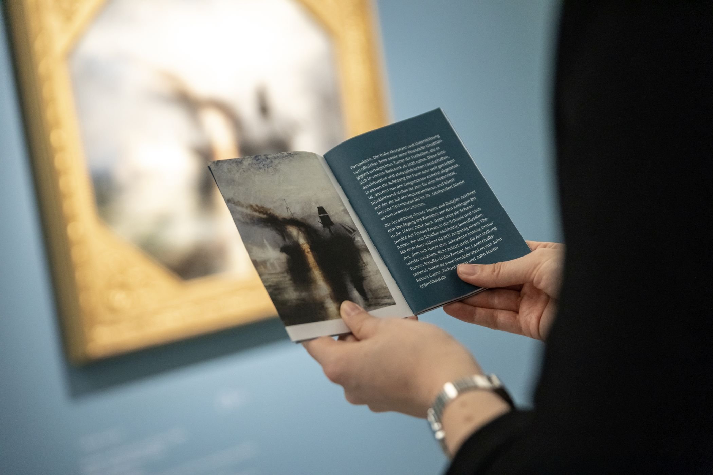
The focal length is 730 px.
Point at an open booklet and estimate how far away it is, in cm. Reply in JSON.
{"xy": [368, 224], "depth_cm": 58.1}
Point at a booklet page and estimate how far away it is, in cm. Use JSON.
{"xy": [424, 206], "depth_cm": 58.7}
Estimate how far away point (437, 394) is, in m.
0.425
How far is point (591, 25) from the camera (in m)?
0.343
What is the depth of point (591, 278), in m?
0.345
